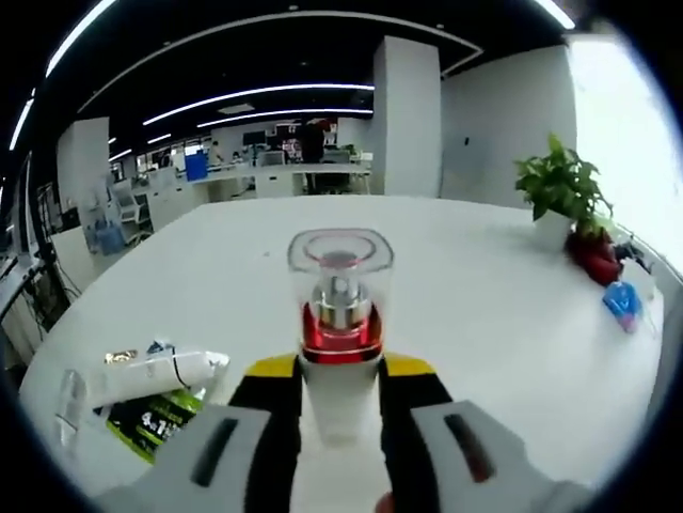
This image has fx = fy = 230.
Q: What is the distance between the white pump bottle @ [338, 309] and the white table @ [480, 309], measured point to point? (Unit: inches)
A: 11.7 inches
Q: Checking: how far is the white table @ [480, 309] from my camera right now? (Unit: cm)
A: 28.5 centimetres
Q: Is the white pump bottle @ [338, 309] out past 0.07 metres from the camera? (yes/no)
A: Yes
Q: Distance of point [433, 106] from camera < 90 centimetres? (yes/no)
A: No
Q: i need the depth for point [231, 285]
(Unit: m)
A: 0.339 metres
